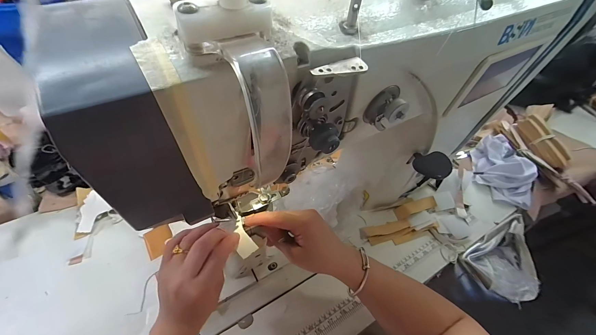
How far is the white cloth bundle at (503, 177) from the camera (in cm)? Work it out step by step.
Endpoints: (470, 150), (531, 205)
Real span ≈ 20.1 cm
Span in pixels = √((531 - 470)² + (205 - 150)²) = 82 px
Focal length ≈ 260 px
Depth = focal length × real span / span in pixels = 260 × 20.1 / 82 = 63.7 cm
